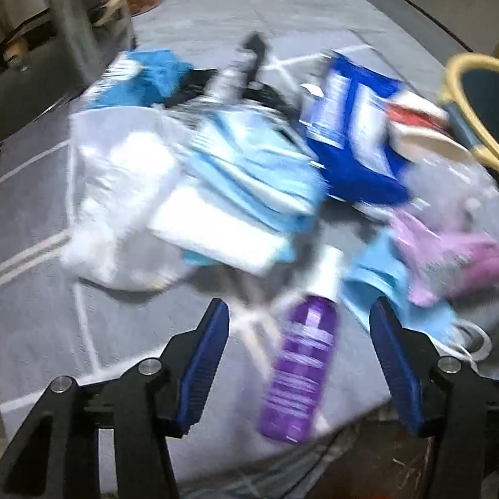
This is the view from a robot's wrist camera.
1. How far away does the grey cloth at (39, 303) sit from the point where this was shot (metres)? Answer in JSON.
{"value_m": 0.188}
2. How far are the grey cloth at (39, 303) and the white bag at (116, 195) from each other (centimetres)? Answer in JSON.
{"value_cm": 12.3}
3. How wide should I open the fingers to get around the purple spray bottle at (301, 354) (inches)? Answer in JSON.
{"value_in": 1.2}
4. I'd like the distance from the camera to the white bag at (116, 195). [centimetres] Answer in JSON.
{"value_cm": 18.3}
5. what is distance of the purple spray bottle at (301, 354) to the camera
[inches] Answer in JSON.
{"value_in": 6.5}
